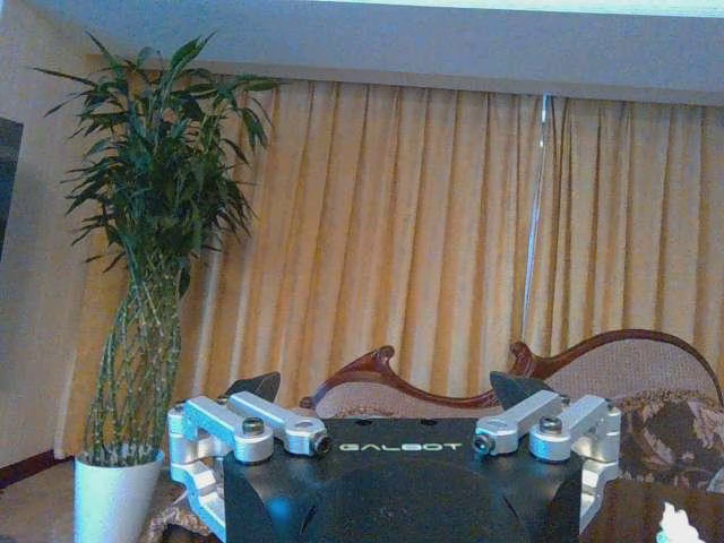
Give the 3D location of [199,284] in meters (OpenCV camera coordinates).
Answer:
(-0.929, 0.041, 2.501)

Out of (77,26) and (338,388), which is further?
(77,26)

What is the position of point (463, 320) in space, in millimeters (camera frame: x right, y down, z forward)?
(530, 234, 2398)

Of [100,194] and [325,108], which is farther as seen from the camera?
[325,108]

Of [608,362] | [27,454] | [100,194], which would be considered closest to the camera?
[608,362]

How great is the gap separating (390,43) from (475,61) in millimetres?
430

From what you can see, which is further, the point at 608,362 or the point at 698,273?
the point at 698,273

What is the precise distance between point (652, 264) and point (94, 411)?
274.9 centimetres

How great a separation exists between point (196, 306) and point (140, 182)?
3.010 feet

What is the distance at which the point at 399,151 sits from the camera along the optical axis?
251.5cm

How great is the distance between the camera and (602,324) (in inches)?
93.17

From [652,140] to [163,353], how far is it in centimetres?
274.0

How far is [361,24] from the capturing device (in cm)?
193.0

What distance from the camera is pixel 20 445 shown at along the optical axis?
223.1 cm

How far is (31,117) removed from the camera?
82.82 inches

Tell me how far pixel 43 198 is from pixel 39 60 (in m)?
0.647

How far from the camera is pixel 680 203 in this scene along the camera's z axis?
238.9cm

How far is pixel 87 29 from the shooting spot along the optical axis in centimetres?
218.4

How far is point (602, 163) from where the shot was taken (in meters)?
2.451

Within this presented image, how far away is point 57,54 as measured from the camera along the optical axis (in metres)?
2.211

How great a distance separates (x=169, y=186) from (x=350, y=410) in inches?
45.58

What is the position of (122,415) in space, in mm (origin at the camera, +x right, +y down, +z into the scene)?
(-1061, 608, 1937)

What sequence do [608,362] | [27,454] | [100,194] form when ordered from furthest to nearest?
1. [27,454]
2. [100,194]
3. [608,362]
